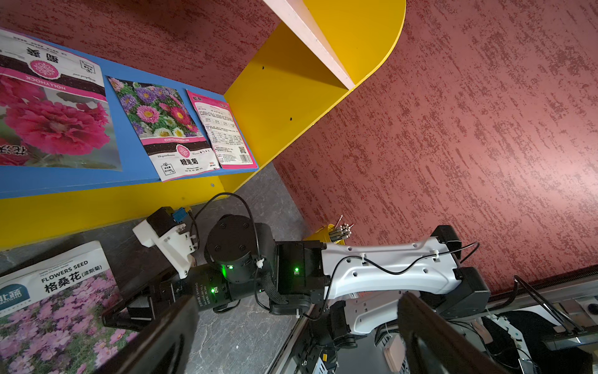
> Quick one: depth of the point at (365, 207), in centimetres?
76.7
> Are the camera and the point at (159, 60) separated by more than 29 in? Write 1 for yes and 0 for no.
0
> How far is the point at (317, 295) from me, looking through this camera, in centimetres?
26.7
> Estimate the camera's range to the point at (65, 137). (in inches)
9.2
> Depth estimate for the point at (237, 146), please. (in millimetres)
468
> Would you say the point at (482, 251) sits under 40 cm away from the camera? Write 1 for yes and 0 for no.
0
